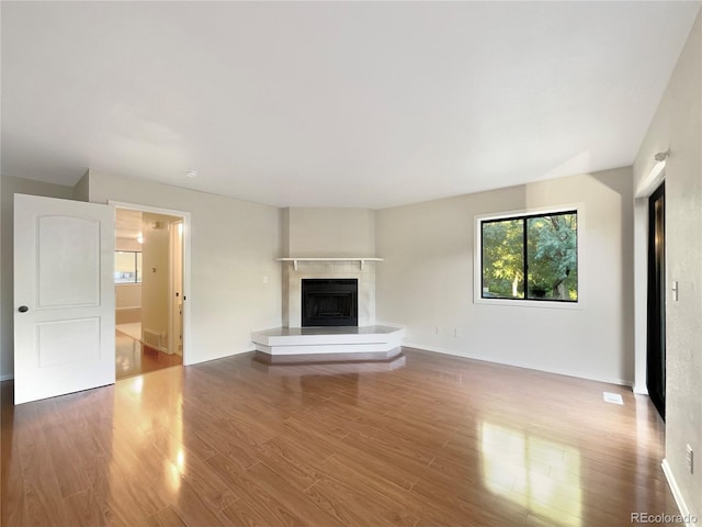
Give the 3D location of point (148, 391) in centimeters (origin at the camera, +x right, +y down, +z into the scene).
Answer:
(-224, 141, 336)

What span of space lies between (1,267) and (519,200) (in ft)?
21.7

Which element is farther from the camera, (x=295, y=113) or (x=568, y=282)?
(x=568, y=282)

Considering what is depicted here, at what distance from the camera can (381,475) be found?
6.45 ft

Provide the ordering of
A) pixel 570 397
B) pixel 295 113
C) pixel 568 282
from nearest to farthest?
1. pixel 295 113
2. pixel 570 397
3. pixel 568 282

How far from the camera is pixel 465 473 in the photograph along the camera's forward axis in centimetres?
199

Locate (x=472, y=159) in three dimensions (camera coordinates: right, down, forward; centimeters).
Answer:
(127, -109, 319)

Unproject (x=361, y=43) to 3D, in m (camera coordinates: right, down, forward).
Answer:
(0.05, -1.12, 1.54)

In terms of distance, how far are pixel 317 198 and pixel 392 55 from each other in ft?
10.9

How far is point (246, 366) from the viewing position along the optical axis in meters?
4.26

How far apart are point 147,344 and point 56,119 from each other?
4.30 metres

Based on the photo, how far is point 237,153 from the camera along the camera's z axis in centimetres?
300

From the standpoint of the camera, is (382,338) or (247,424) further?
(382,338)

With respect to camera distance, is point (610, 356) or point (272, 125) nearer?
point (272, 125)

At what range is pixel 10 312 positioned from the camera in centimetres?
381

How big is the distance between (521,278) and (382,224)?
8.12ft

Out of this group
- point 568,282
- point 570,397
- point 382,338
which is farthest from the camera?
point 382,338

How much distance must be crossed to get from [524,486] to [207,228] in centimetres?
459

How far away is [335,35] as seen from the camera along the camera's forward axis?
1.50m

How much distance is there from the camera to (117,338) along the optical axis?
599 cm

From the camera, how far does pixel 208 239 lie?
15.0 feet

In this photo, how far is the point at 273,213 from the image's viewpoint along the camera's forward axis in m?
5.51

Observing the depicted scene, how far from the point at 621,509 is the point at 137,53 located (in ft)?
11.8
